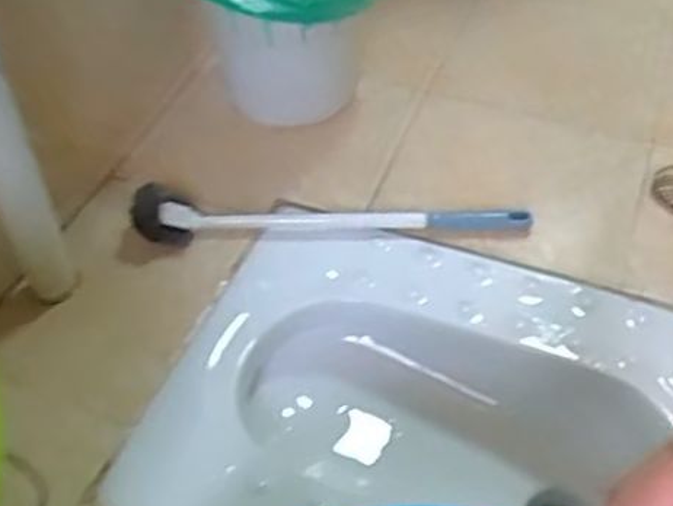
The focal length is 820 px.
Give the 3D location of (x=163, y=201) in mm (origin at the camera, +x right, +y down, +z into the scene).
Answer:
(-195, -58, 925)

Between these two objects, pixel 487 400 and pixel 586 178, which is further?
pixel 586 178

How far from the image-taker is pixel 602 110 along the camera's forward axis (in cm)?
109.6

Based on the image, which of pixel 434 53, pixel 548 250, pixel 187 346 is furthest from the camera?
pixel 434 53

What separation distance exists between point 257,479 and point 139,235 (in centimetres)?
30.8

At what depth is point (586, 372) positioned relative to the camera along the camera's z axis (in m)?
0.871

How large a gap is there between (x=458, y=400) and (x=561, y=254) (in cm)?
20.3

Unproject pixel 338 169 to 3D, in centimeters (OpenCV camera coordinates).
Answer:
(0.3, -10.5, 103.4)

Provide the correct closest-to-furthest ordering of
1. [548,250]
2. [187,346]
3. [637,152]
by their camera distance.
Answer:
[187,346] → [548,250] → [637,152]

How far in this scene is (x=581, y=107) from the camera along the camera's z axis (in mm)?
1102

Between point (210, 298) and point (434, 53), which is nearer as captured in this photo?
point (210, 298)

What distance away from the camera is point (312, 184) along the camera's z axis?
102.5 centimetres

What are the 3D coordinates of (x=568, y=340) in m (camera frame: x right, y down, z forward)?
(0.244, 0.092, 0.876)

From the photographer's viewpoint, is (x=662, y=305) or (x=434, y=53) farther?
(x=434, y=53)

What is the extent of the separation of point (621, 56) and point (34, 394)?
90.3 centimetres

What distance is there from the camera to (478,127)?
1067 millimetres

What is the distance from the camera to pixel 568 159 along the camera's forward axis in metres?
1.020

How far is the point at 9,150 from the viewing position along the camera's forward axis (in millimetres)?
761

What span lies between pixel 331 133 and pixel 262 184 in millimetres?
121

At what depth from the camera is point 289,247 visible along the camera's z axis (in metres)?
0.932

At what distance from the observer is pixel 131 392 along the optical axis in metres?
0.820

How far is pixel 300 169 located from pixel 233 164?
8.5cm

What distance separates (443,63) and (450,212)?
308 mm
